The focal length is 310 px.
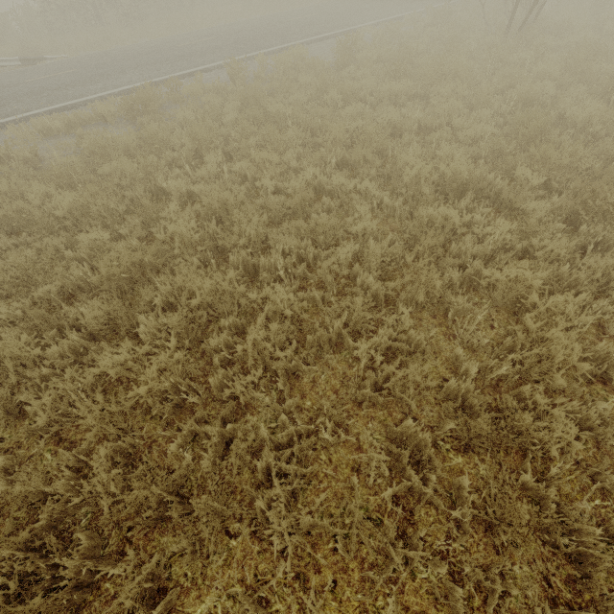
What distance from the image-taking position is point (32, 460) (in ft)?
9.99

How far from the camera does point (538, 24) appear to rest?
10.1 metres

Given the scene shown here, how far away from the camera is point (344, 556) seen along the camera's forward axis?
2.40 metres

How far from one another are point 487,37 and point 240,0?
18.0m

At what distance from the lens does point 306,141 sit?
21.7ft

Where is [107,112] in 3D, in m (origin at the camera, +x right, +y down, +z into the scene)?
(-5.50, -5.36, 8.48)

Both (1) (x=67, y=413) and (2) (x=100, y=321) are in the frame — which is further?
(2) (x=100, y=321)

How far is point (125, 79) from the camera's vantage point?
34.5 ft

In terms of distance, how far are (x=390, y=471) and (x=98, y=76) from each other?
49.2 ft

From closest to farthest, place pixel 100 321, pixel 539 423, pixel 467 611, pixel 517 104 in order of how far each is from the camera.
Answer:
pixel 467 611, pixel 539 423, pixel 100 321, pixel 517 104

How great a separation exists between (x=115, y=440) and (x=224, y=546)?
1416 millimetres

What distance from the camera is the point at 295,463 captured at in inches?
102

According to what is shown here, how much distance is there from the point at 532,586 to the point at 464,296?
261 cm

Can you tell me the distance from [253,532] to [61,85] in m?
14.5

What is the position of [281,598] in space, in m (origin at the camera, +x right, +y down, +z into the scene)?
(-0.19, 2.16, 2.28)

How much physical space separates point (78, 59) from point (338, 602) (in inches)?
770

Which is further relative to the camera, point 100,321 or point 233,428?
point 100,321

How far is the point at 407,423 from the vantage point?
2.67 meters

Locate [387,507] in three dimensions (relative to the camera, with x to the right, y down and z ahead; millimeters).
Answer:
(675, 1686, 2588)

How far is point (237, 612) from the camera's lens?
2.25m

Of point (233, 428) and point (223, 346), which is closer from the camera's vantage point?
point (233, 428)

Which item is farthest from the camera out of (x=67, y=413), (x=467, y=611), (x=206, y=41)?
(x=206, y=41)

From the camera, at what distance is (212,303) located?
370cm
